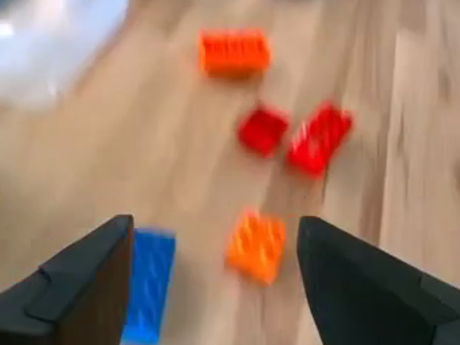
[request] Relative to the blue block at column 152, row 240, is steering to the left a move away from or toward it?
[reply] Toward
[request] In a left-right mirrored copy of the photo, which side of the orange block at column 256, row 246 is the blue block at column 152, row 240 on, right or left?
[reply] Right
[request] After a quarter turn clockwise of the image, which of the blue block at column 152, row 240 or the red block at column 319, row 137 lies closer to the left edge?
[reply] The blue block
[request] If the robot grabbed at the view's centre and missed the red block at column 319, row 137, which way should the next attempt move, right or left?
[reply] Right
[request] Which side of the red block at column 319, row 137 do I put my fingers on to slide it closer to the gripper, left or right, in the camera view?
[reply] Right
